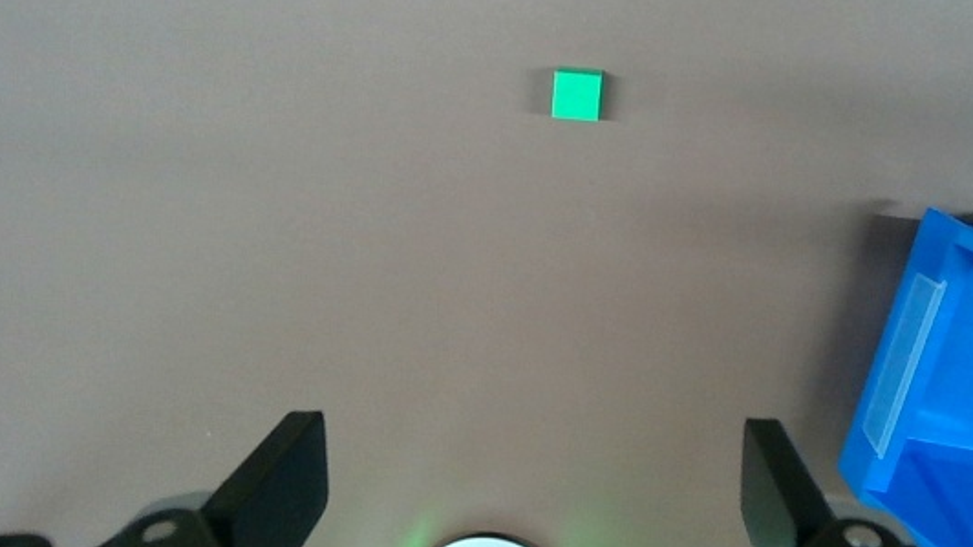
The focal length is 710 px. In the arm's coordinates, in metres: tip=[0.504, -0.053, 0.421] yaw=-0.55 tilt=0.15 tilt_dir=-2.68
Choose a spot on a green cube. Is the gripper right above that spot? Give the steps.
Green cube: at (577, 86)
Where the gripper would land: (609, 157)
Error right in the image ≈ -0.022 m
Error up in the image ≈ 0.061 m
Image right, in the arm's axes = (cos(yaw), sin(yaw)) = (cos(-0.55), sin(-0.55)) = (0.853, -0.523)
Image up, in the arm's axes = (-sin(yaw), cos(yaw)) = (0.523, 0.853)
Move = error right × image right + error up × image up = -0.022 × (0.853, -0.523) + 0.061 × (0.523, 0.853) = (0.013, 0.064) m
Goal = tip + move = (0.504, -0.053) + (0.013, 0.064) = (0.517, 0.011) m
Length of the move = √(0.013² + 0.064²) = 0.065 m
Lined up (within 0.02 m)? 0.065 ≥ 0.02, so no
